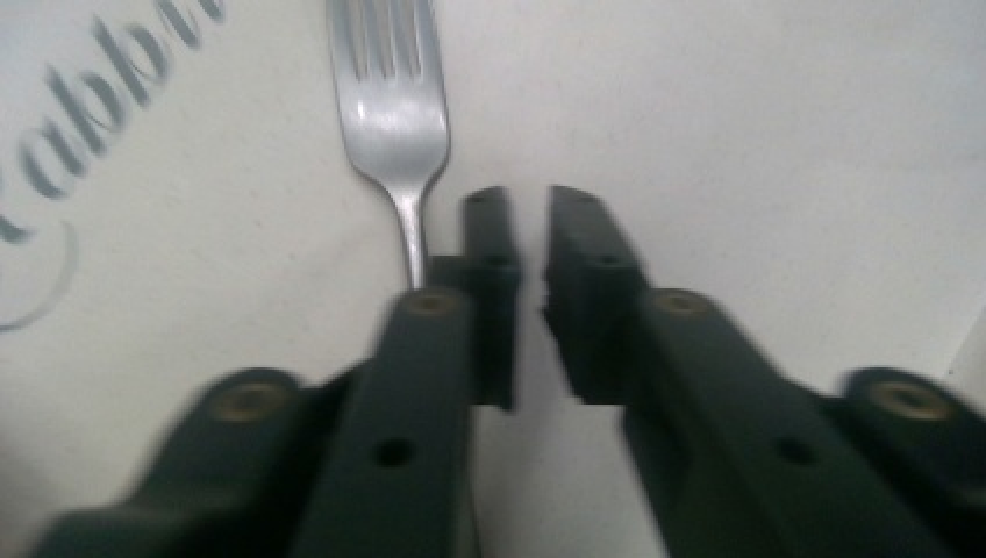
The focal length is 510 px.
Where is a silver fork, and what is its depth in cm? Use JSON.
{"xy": [389, 87], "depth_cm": 11.3}
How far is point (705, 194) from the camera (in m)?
0.128
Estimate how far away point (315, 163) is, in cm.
11.0
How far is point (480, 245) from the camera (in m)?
0.089
